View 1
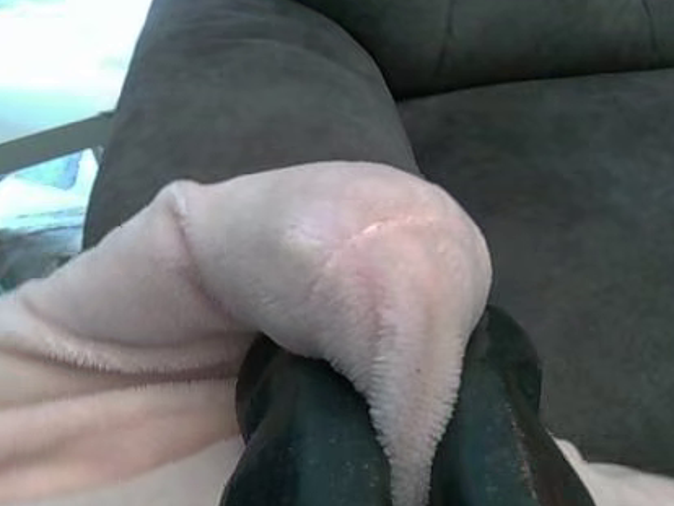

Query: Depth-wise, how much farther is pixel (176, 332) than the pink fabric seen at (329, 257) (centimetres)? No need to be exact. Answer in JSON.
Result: {"estimate_cm": 3}
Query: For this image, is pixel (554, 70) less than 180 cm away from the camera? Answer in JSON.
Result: {"estimate": true}
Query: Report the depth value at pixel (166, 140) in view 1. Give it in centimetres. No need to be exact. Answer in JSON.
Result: {"estimate_cm": 49}
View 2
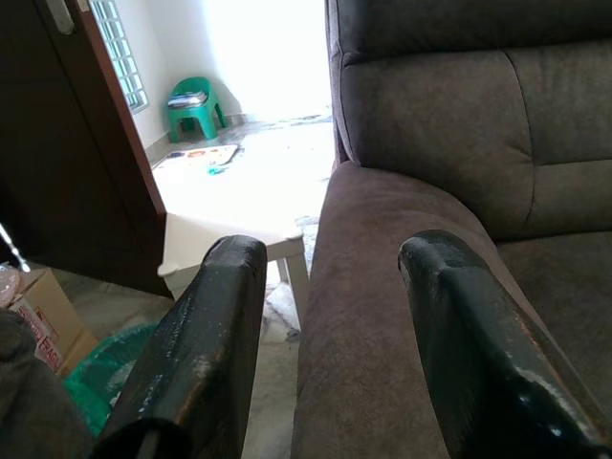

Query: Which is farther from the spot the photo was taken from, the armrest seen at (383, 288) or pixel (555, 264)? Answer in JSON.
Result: {"estimate": "pixel (555, 264)"}
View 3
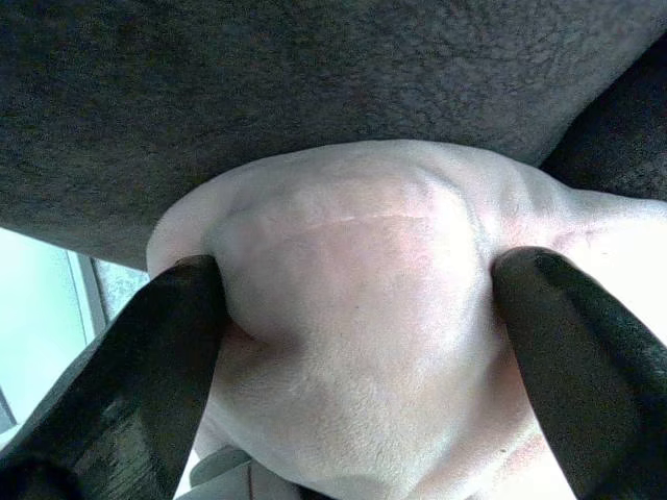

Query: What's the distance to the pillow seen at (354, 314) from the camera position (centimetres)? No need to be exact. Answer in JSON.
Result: {"estimate_cm": 7}
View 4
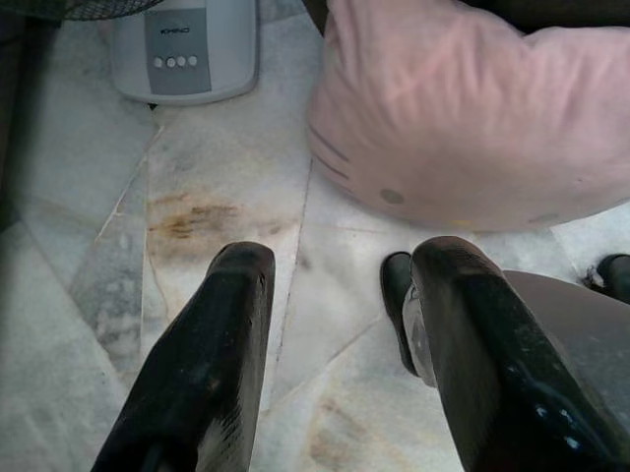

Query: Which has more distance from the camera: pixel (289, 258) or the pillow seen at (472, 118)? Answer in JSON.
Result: {"estimate": "pixel (289, 258)"}
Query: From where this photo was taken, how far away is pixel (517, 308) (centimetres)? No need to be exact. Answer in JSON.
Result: {"estimate_cm": 7}
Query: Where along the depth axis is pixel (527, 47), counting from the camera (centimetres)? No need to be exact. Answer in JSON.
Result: {"estimate_cm": 33}
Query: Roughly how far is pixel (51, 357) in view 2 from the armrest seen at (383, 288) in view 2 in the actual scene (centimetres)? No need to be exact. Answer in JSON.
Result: {"estimate_cm": 75}
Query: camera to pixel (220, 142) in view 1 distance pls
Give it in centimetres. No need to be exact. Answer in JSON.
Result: {"estimate_cm": 48}
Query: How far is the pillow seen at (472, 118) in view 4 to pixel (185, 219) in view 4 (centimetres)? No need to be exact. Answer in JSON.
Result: {"estimate_cm": 47}
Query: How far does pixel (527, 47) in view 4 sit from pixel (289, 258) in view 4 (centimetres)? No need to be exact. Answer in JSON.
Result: {"estimate_cm": 43}
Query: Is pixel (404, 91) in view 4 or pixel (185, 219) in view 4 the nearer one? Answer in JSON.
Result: {"estimate": "pixel (404, 91) in view 4"}
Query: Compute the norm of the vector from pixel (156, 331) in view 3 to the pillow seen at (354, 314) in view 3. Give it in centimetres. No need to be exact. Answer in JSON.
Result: {"estimate_cm": 3}
